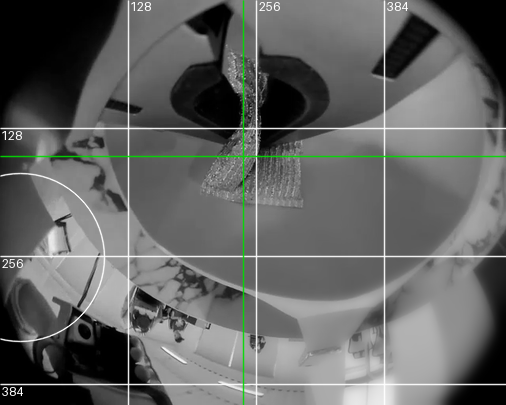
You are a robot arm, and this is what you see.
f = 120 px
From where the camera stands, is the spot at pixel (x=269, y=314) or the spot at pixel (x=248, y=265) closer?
The spot at pixel (x=248, y=265).
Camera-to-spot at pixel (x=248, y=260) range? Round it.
Approximately 0.06 meters.
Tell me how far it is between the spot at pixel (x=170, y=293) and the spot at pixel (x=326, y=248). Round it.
Approximately 0.15 meters.
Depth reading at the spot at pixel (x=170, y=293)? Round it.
Approximately 0.09 meters.
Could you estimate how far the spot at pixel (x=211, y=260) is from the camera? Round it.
Approximately 0.06 meters.
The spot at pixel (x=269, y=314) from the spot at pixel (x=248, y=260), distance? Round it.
Approximately 0.11 meters.
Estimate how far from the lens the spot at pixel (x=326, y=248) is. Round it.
Approximately 0.06 meters.
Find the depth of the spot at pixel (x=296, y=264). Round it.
Approximately 0.06 meters.
